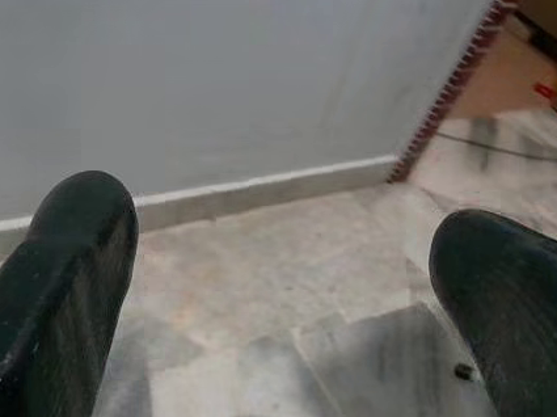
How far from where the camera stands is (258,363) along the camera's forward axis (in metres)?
0.948

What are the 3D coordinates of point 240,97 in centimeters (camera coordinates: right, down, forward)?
(-6.8, -19.5, 93.3)

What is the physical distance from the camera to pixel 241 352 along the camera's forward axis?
95.2 centimetres

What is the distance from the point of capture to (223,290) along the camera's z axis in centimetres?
102.5

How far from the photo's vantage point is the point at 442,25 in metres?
1.049

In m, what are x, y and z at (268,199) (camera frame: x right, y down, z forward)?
(-0.024, -0.019, 1.186)

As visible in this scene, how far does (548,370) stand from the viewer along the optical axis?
0.239ft

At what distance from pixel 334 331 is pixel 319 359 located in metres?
0.073

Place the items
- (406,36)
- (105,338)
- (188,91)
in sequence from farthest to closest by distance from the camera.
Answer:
(406,36)
(188,91)
(105,338)

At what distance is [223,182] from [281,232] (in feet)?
0.568

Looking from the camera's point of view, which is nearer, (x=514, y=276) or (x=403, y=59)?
(x=514, y=276)

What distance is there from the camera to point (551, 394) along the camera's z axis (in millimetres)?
72

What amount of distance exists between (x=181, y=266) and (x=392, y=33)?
598mm

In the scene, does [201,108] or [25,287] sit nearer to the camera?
[25,287]

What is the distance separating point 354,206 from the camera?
1.281m

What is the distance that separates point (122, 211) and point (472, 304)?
2.43 inches

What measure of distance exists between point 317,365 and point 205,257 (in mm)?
298

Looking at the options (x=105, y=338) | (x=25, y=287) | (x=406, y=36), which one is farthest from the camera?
(x=406, y=36)

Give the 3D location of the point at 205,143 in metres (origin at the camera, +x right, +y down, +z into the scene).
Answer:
(-0.136, -0.120, 0.978)

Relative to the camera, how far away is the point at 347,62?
995 mm

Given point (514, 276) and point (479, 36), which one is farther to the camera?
point (479, 36)

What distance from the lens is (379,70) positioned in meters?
1.060

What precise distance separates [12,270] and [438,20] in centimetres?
108.6
